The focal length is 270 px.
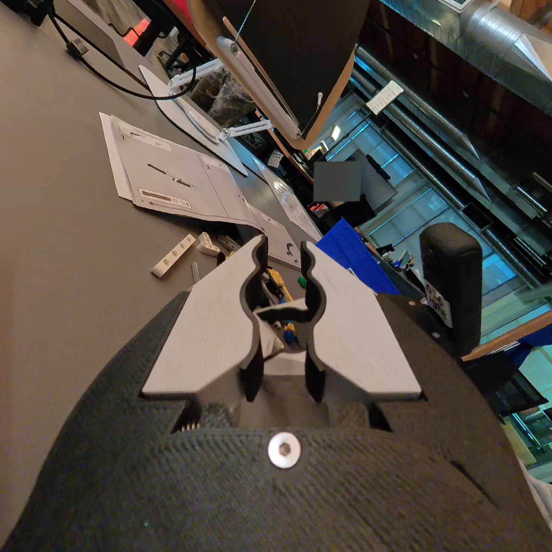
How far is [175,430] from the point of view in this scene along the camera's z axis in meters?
0.06

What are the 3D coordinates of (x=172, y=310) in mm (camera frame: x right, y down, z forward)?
(-33, 11, 89)

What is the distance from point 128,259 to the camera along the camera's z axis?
0.19 metres

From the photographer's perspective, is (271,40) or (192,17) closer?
(192,17)

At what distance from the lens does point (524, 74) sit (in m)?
2.12

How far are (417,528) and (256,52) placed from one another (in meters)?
0.52

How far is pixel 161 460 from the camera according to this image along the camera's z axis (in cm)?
5.1

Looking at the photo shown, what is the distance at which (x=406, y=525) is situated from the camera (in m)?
0.04

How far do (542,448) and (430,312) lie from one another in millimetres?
6541

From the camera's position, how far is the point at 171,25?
137.8 cm

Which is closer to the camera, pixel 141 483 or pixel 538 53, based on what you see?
pixel 141 483

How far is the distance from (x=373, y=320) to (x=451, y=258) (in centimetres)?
12.8

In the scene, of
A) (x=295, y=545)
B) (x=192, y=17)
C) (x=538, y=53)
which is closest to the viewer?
(x=295, y=545)

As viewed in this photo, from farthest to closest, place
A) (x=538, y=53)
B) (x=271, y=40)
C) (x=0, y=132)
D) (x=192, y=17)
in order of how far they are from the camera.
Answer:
(x=538, y=53), (x=271, y=40), (x=192, y=17), (x=0, y=132)

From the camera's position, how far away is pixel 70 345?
12.9 centimetres

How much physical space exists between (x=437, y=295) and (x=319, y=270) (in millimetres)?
157

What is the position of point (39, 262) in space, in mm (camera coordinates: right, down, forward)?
(-118, -7, 141)

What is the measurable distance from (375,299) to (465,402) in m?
0.04

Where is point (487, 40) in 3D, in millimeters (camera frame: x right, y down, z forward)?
(1886, -2102, 2234)

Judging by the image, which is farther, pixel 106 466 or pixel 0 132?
pixel 0 132

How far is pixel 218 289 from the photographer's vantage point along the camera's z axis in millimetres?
98

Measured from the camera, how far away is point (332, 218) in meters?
2.76
